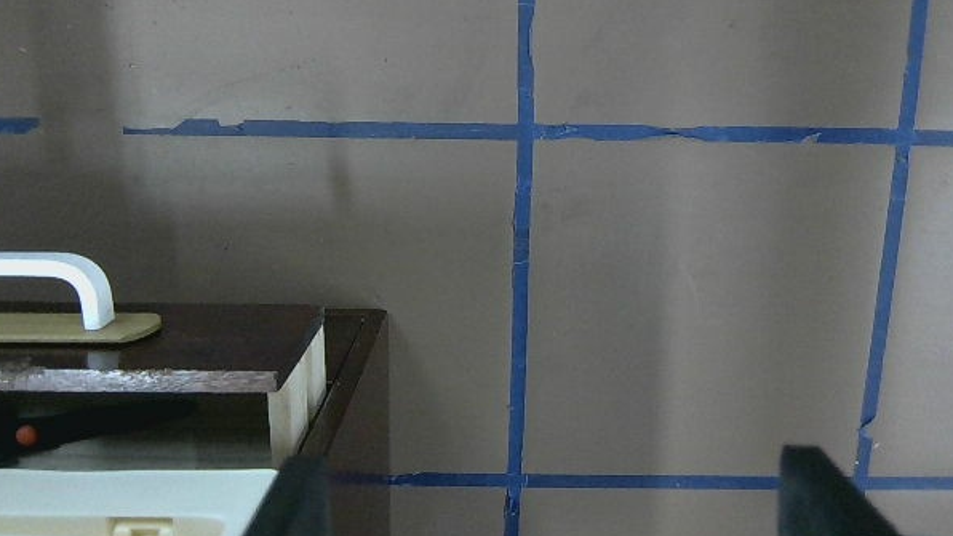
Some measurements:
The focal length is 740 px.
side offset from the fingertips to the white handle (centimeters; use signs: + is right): -21.1
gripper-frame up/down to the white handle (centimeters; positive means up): 0.2
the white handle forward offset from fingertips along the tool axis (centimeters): 19.4
